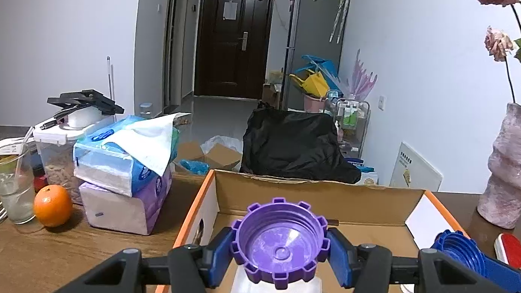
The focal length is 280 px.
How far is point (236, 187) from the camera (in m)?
0.394
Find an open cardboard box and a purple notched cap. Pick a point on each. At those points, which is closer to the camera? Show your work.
Open cardboard box: at (320, 191), depth ~ 40.0 cm
Purple notched cap: at (281, 242), depth ~ 15.0 cm
Depths: 15.0 < 40.0
Closer: purple notched cap
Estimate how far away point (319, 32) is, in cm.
267.0
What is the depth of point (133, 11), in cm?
199.8
